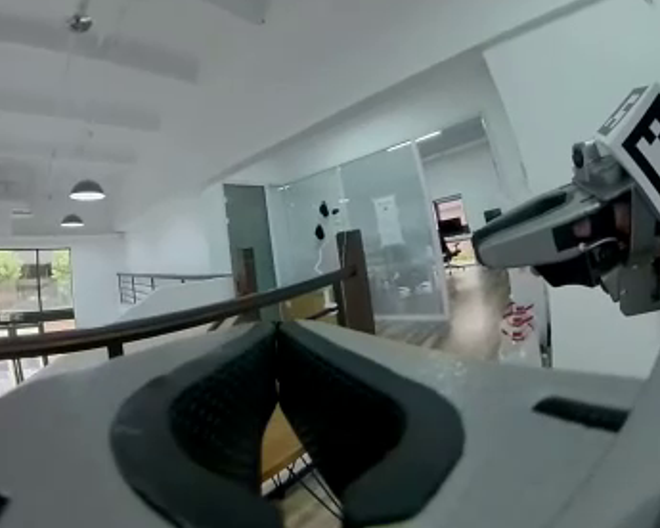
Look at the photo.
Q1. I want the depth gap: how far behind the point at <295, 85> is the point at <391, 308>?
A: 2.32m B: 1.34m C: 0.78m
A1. A

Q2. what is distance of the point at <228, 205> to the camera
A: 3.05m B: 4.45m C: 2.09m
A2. B

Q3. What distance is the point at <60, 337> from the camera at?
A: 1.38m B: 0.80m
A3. B

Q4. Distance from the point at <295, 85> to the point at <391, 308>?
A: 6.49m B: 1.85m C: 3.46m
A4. C

